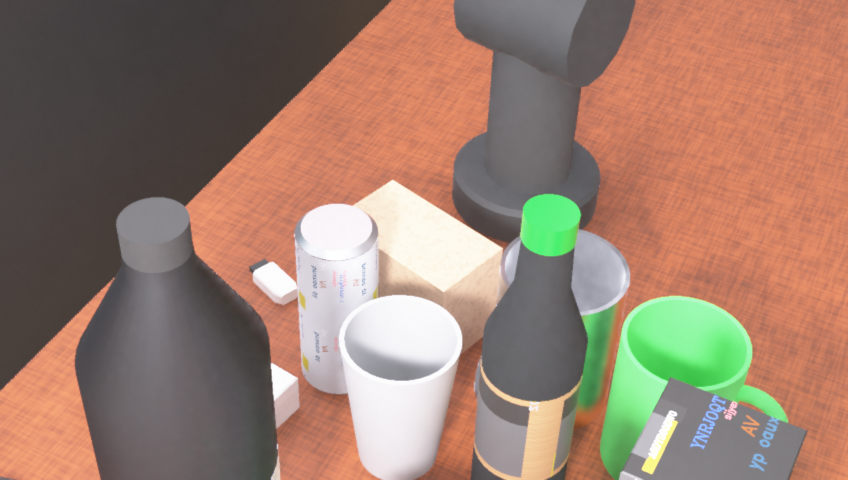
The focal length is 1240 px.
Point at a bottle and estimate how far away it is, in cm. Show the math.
Location: (533, 355)
Edges: (483, 334), (587, 344)
Size in pixels = √((587 − 483)² + (344 − 334)²) = 104 px
Actual size ≈ 5.9 cm
Distance = focal length × actual size / size in pixels = 1240 × 5.9 / 104 = 70.3 cm
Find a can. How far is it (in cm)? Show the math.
Location: (332, 285)
Edges: (298, 299), (373, 299)
Size in pixels = 373 − 298 = 75 px
Actual size ≈ 4.9 cm
Distance = focal length × actual size / size in pixels = 1240 × 4.9 / 75 = 81.0 cm
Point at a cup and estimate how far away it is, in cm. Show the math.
Location: (399, 408)
Edges: (347, 387), (451, 387)
Size in pixels = 451 − 347 = 104 px
Actual size ≈ 6.3 cm
Distance = focal length × actual size / size in pixels = 1240 × 6.3 / 104 = 75.1 cm
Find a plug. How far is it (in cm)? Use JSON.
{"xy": [274, 282], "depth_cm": 91.6}
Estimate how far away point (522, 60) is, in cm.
88.7
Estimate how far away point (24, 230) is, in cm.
119.9
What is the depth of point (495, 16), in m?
0.87
